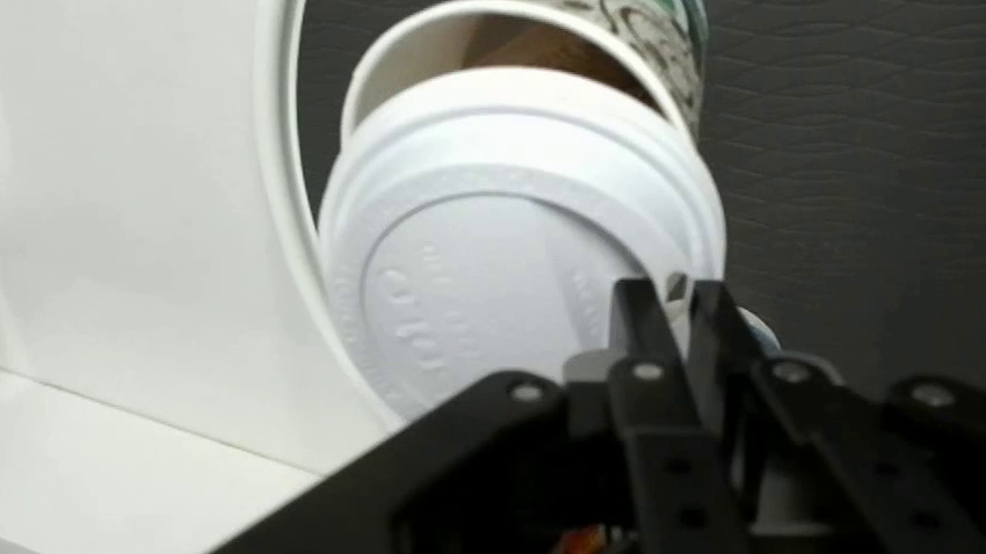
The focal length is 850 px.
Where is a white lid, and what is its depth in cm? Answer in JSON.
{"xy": [520, 189], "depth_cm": 15.8}
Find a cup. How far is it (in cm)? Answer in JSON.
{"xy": [596, 17], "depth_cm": 19.3}
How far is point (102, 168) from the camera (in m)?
0.429
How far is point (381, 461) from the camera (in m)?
0.105
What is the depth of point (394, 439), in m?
0.110
